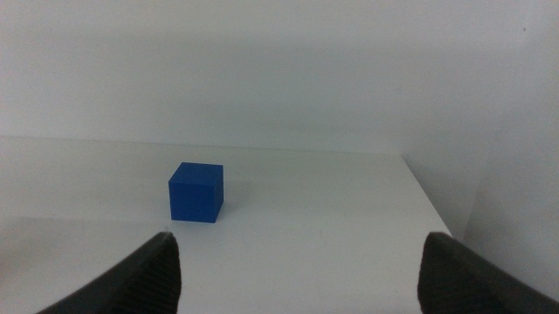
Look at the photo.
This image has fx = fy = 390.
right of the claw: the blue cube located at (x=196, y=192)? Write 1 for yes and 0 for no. 0
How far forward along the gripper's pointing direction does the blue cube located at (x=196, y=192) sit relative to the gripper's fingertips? 29.4 centimetres more.
